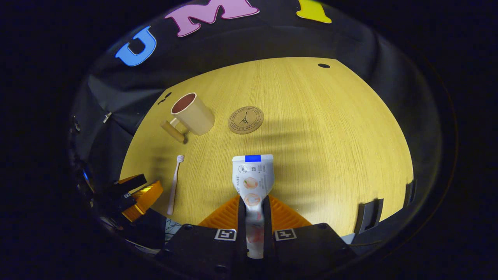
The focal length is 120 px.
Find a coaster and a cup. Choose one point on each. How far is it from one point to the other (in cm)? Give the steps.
Coaster: at (246, 118), depth ≈ 28.8 cm
Cup: at (191, 113), depth ≈ 24.3 cm
Gap across the image ≈ 12.0 cm
Depth gap = 28.8 - 24.3 = 4.5 cm
Distance = √(gap across the image² + depth gap²) = √(12.0² + 4.5²) = 12.8 cm
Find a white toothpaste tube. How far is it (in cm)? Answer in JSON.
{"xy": [253, 177], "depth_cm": 12.5}
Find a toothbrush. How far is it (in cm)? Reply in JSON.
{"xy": [180, 156], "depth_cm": 27.9}
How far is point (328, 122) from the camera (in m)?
0.218
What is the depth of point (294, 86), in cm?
30.9
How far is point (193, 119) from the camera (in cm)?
25.6
